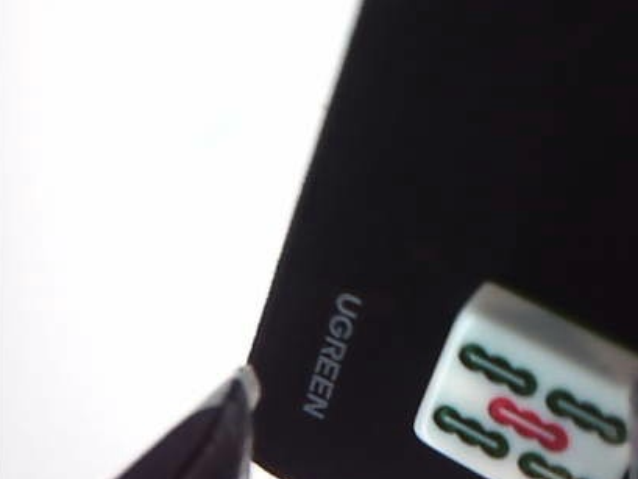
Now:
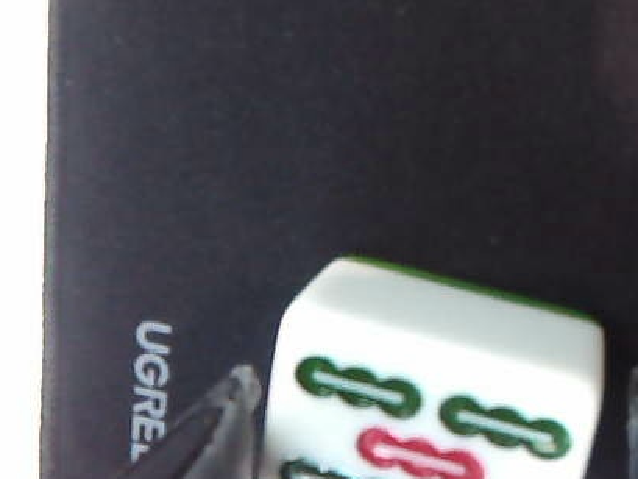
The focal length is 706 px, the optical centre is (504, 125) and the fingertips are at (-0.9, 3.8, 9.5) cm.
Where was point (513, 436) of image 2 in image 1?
[592, 423]
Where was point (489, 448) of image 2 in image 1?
[573, 427]
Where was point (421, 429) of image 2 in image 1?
[533, 406]
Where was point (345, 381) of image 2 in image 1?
[490, 364]
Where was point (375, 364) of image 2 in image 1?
[511, 357]
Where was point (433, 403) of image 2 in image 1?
[544, 391]
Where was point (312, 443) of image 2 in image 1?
[460, 399]
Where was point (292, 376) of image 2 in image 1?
[456, 353]
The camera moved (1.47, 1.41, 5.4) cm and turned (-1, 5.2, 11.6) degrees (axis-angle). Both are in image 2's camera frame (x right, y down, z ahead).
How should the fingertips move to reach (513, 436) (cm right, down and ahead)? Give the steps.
Match in image 1: (592, 423)
Lens distortion: small
Without the rotation = (592, 423) rotated by (1, -5.2, -11.6) degrees = (583, 389)
Disparity in x = 583 - 513 = 70 px
Pixels from centre = 583 - 504 = 79 px
Depth = (focal length · move right - pixels from centre · move ahead) / disparity = (706 · 1.47 - 79 · 5.4) / 70 = (1037.82 - 426.6) / 70 = 611.22 / 70 = 8.7 cm
Right of the camera = (x - centre x) · depth / focal length = (513 - 504) · 8.7 / 706 = 0.1 cm
Down from the camera = (y - centre y) · depth / focal length = (436 - 125) · 8.7 / 706 = 3.8 cm
Offset = (right, down, depth) - fingertips = (0.1, 3.8, 8.7) - (-0.9, 3.8, 9.5) = (1.0, 0.0, -0.8) cm
Is that point where the fingertips would close? yes
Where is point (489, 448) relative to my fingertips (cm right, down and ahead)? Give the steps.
Match in image 1: (573, 427)
Lens distortion: small
Without the rotation = (573, 427) rotated by (1, -5.2, -11.6) degrees = (566, 397)
Disparity in x = 566 - 489 = 77 px
Pixels from centre = 566 - 504 = 62 px
Depth = (focal length · move right - pixels from centre · move ahead) / disparity = (706 · 1.47 - 62 · 5.4) / 77 = (1037.82 - 334.8) / 77 = 703.02 / 77 = 9.1 cm
Right of the camera = (x - centre x) · depth / focal length = (489 - 504) · 9.1 / 706 = -0.2 cm
Down from the camera = (y - centre y) · depth / focal length = (448 - 125) · 9.1 / 706 = 4.2 cm
Offset = (right, down, depth) - fingertips = (-0.2, 4.2, 9.1) - (-0.9, 3.8, 9.5) = (0.7, 0.4, -0.4) cm
Is that point where the fingertips would close? yes
